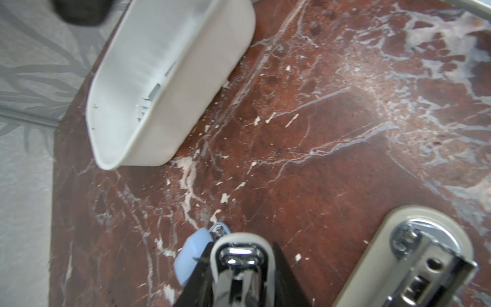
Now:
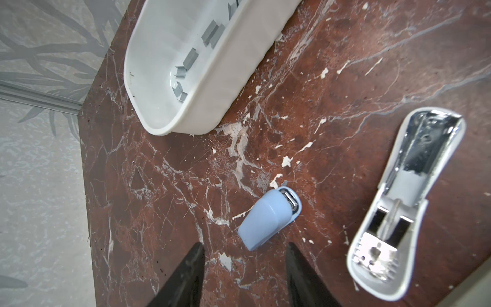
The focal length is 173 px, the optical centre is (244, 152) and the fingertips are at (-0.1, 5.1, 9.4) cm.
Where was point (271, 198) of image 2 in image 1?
[197, 238]
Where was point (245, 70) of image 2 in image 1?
[192, 112]
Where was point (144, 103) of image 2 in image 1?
[103, 136]
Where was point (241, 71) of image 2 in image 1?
[188, 114]
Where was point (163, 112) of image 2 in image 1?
[119, 145]
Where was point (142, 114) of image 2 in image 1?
[97, 148]
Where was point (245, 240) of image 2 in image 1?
[177, 276]
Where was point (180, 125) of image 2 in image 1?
[128, 161]
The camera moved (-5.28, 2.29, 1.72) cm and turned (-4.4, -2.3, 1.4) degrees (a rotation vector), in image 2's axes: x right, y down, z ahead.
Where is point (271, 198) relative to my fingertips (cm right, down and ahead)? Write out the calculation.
Same point in image 1: (197, 238)
Lens distortion: small
With the camera's turn undone = (197, 238) rotated by (4.4, 2.3, -1.4) degrees = (208, 222)
Parallax in x = 208 − 271 = -63 px
Pixels from centre = 208 − 244 = -36 px
Depth = (focal length × move right − pixels from centre × move ahead) / parallax = (173 × (-5.28) − (-36) × 1.72) / (-63) = (-913.44 − (-61.92)) / (-63) = -851.52 / (-63) = 13.5 cm
Right of the camera ≈ 2.1 cm
Down from the camera ≈ 3.3 cm
Offset = (right, down, depth) − fingertips = (2.1, 3.3, 13.5) − (-0.1, 5.1, 9.4) = (2.2, -1.8, 4.1) cm
Would the fingertips close on that exact spot? no
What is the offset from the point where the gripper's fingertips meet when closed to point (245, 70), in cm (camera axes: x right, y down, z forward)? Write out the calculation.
Same point in image 1: (192, 112)
Lens distortion: small
With the camera's turn undone = (192, 112) rotated by (4.4, 2.3, -1.4) degrees = (197, 99)
Parallax in x = 197 − 245 = -48 px
Pixels from centre = 197 − 244 = -47 px
Depth = (focal length × move right − pixels from centre × move ahead) / parallax = (173 × (-5.28) − (-47) × 1.72) / (-48) = (-913.44 − (-80.84)) / (-48) = -832.6 / (-48) = 17.3 cm
Right of the camera ≈ 0.1 cm
Down from the camera ≈ -7.7 cm
Offset = (right, down, depth) − fingertips = (0.1, -7.7, 17.3) − (-0.1, 5.1, 9.4) = (0.2, -12.8, 7.9) cm
Would the fingertips close on that exact spot? no
